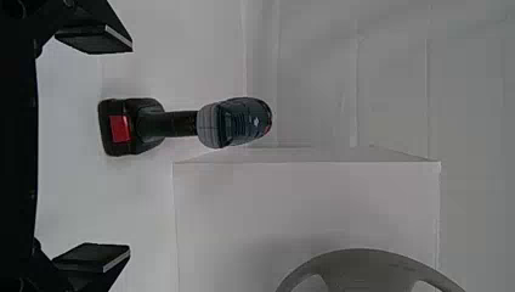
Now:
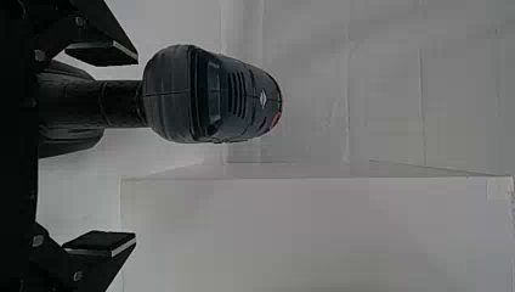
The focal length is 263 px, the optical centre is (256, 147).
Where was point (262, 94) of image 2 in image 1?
[256, 119]
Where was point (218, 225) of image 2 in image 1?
[237, 194]
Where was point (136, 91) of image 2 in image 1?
[190, 119]
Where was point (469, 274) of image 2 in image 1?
[408, 228]
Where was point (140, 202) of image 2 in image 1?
[186, 178]
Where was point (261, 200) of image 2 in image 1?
[266, 177]
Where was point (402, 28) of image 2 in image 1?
[409, 20]
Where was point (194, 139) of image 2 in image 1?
[220, 147]
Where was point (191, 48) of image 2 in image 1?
[218, 107]
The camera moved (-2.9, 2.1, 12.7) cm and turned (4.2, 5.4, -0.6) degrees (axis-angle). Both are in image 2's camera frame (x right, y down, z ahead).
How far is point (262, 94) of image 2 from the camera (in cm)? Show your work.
Same point in image 1: (256, 119)
Lens distortion: small
With the camera's turn undone = (256, 119) rotated by (-4.2, -5.4, 0.6) degrees = (231, 138)
Parallax in y = 138 − 94 = 44 px
Pixels from centre = 138 − 147 = -9 px
Depth = (focal length × move down − pixels from centre × move ahead) ÷ parallax = (263 × 2.1 − (-9) × 12.7) ÷ 44 = (552.3 − (-114.3)) ÷ 44 = 666.6 ÷ 44 = 15.2 cm
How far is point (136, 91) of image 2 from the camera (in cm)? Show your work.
Same point in image 1: (190, 119)
Lens distortion: small
With the camera's turn undone = (190, 119) rotated by (-4.2, -5.4, 0.6) degrees = (164, 137)
Parallax in y = 137 − 91 = 46 px
Pixels from centre = 137 − 147 = -10 px
Depth = (focal length × move down − pixels from centre × move ahead) ÷ parallax = (263 × 2.1 − (-10) × 12.7) ÷ 46 = (552.3 − (-127)) ÷ 46 = 679.3 ÷ 46 = 14.8 cm
